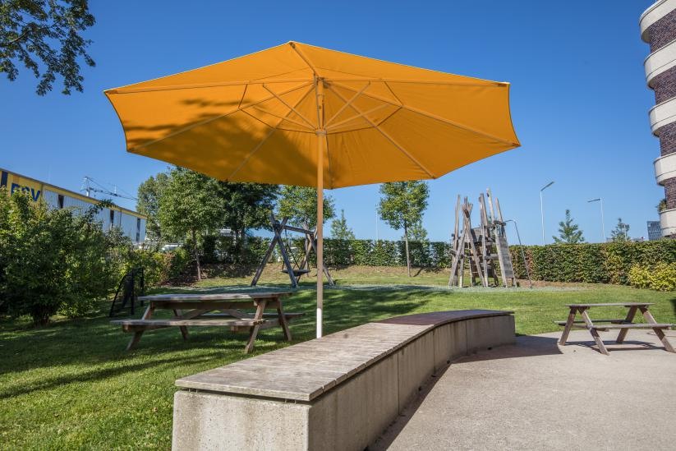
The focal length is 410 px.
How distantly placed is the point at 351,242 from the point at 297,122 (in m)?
22.7

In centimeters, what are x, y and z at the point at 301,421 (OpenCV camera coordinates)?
(-16, 86, 183)

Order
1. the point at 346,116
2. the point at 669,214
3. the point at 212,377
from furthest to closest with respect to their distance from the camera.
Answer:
the point at 669,214 > the point at 346,116 > the point at 212,377

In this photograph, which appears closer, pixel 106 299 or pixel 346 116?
pixel 346 116

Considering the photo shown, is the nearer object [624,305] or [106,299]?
[624,305]

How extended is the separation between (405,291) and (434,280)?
7.81 metres

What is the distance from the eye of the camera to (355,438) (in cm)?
239

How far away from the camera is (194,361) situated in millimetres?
4617

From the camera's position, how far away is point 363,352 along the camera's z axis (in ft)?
9.55

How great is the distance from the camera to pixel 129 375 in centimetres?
405

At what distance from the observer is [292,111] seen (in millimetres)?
5098

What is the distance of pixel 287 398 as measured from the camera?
1867 millimetres

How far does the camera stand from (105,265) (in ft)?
32.9

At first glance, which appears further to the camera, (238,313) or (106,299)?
(106,299)

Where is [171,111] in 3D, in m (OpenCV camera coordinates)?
(-1.71, -1.17, 4.26)

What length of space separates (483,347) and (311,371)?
14.5 feet

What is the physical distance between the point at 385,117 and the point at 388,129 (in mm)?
187

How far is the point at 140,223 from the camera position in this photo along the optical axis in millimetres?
51156

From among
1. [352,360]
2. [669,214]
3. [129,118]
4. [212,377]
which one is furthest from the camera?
[669,214]

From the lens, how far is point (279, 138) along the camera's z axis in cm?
534

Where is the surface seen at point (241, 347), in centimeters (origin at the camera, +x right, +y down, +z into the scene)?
(-128, 161, 547)

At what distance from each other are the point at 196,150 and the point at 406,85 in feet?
8.34

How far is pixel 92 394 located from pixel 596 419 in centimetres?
406
